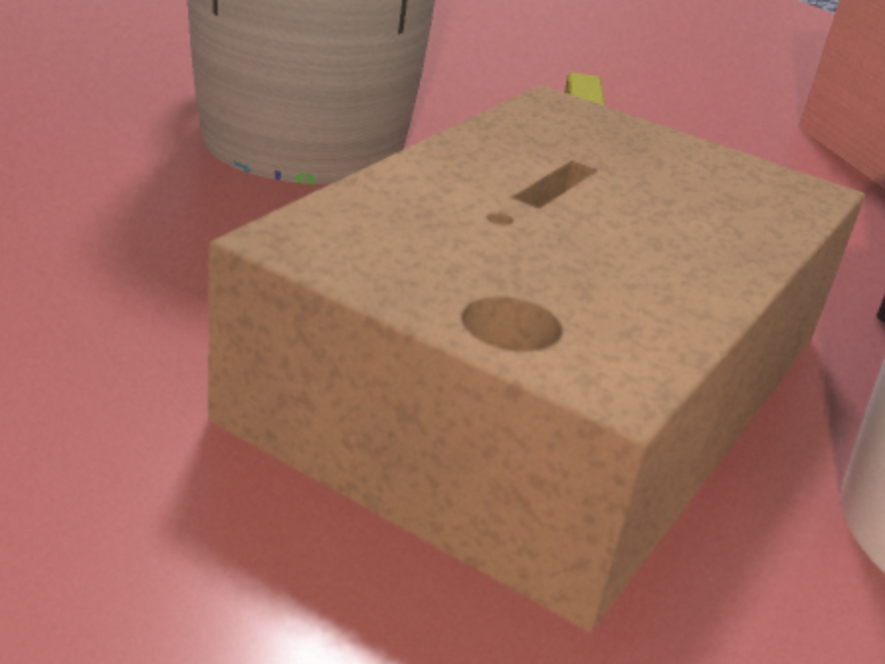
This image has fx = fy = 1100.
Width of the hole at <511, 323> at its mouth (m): 0.019 m
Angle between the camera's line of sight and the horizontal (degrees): 32°
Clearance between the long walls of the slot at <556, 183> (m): 0.008 m
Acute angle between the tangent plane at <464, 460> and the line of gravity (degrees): 0°
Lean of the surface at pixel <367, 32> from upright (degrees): 2°
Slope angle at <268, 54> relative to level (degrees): 86°
